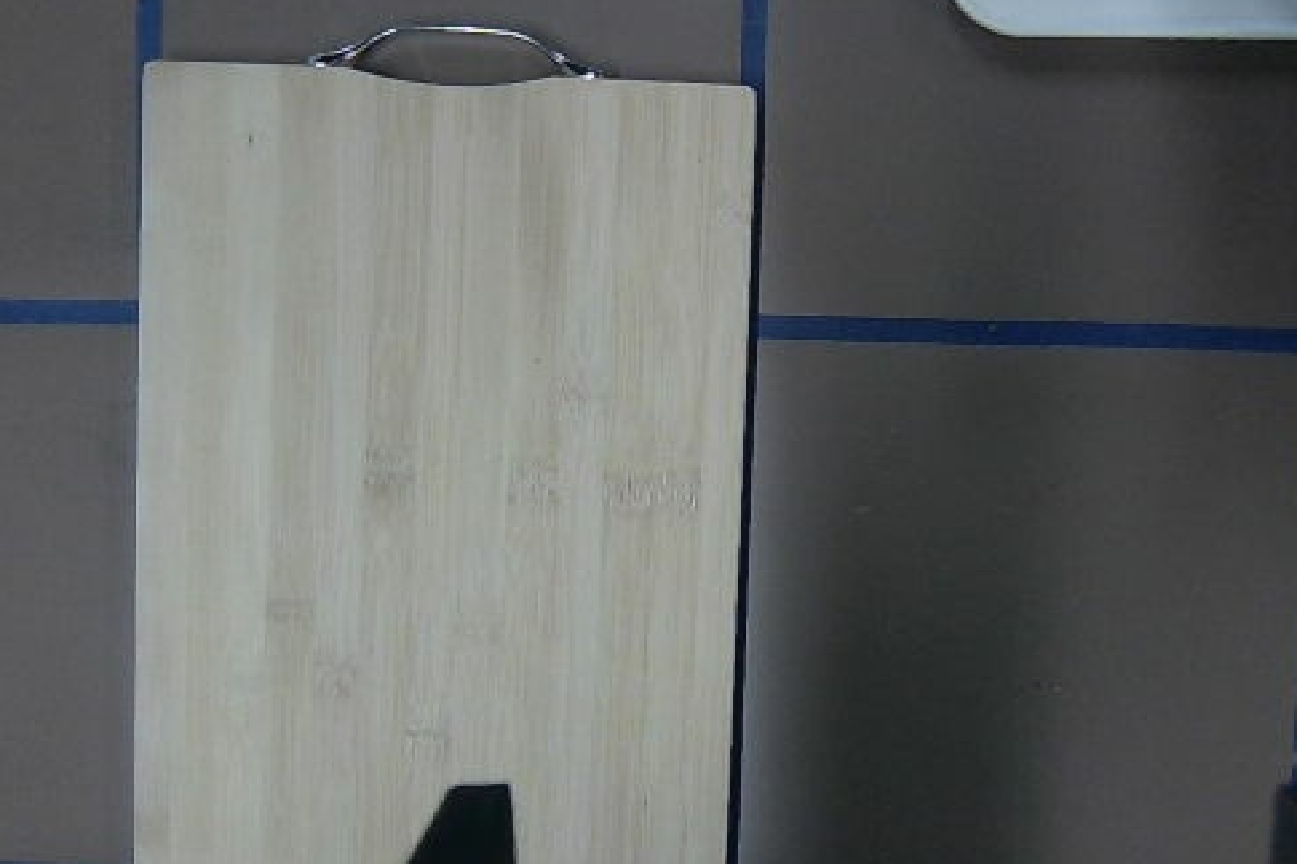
Operator: what is distance of the bamboo cutting board to the camera
Use inches. A rough figure will do.
Robot: 19 in
Operator: how wide is the bamboo cutting board, more than 20 in? Return a boolean.
Robot: false
